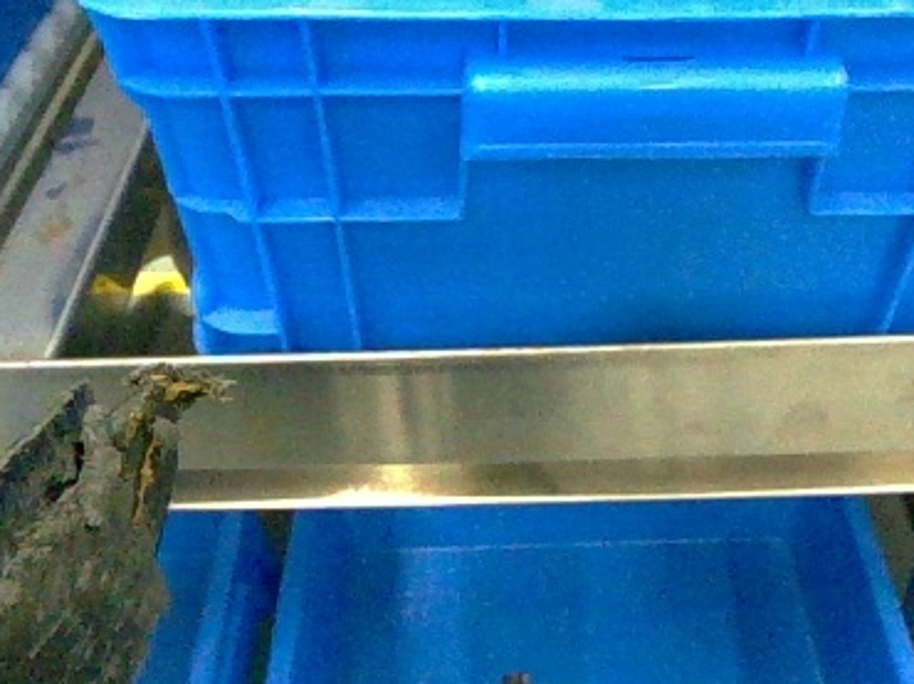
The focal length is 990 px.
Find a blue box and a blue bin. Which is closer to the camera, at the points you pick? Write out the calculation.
Blue box: pixel (734, 630), depth ≈ 80.9 cm
Blue bin: pixel (537, 58), depth ≈ 28.0 cm
Compare the depths: 28.0 < 80.9
Answer: blue bin
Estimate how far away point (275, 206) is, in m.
0.32
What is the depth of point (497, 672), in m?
0.80
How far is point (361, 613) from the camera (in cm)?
82.3
